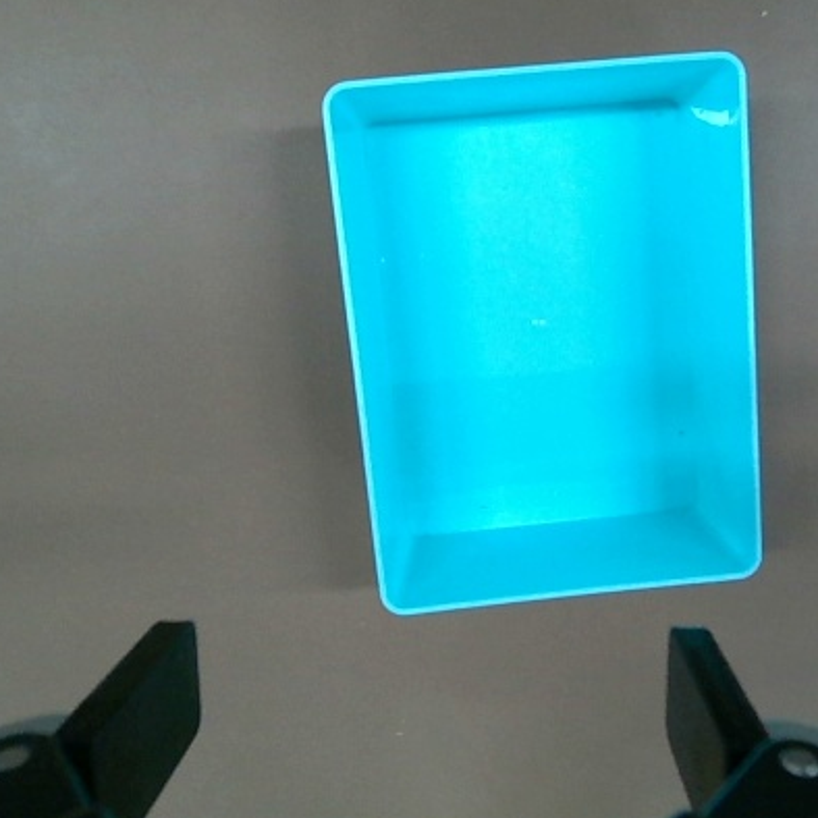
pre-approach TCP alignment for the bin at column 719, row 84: right by 0.144 metres / up by 0.180 metres
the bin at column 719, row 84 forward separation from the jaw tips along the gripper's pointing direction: 0.319 metres
